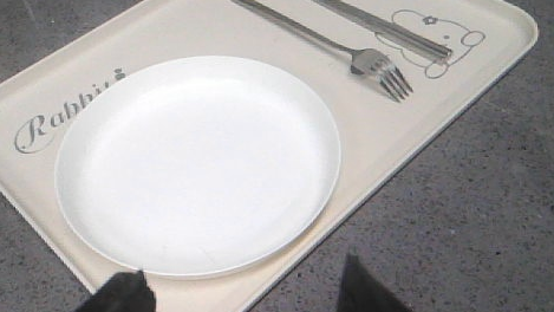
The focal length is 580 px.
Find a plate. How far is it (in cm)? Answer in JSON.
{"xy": [200, 164], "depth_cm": 38.8}
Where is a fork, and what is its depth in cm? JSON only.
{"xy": [370, 64], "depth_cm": 43.7}
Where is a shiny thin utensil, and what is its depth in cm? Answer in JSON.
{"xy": [410, 40], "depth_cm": 45.5}
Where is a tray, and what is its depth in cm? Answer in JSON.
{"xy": [11, 129], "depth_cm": 42.6}
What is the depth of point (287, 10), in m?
0.492
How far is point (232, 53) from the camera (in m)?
0.463
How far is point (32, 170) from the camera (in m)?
0.399
